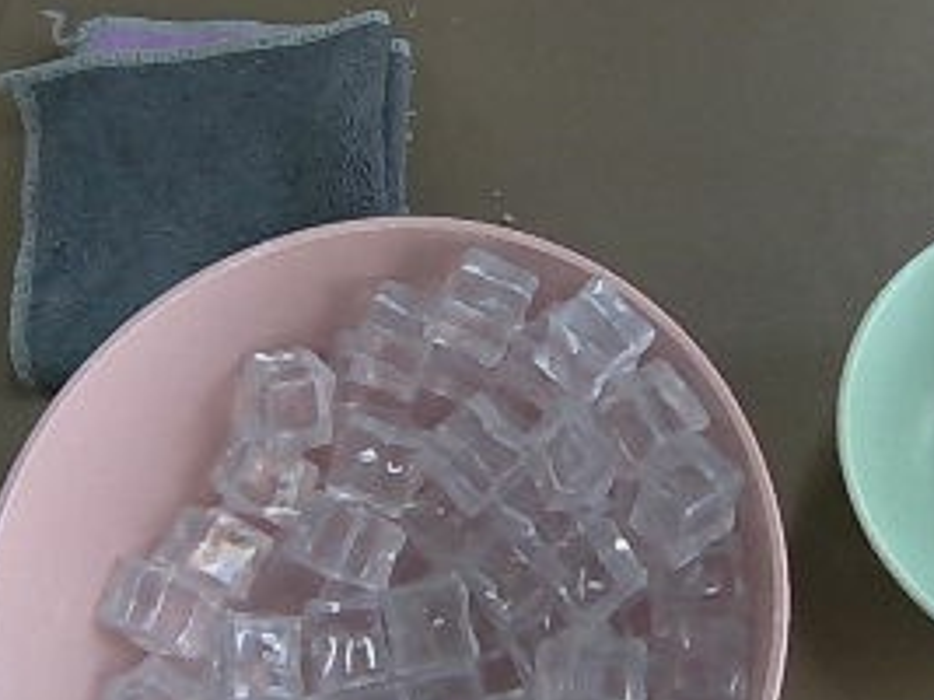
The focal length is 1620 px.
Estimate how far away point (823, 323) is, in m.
0.516
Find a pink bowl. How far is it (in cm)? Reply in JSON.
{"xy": [124, 446], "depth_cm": 43.3}
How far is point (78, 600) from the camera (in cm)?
42.8
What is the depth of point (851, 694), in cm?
47.1
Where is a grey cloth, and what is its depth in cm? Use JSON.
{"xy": [183, 145], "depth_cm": 53.9}
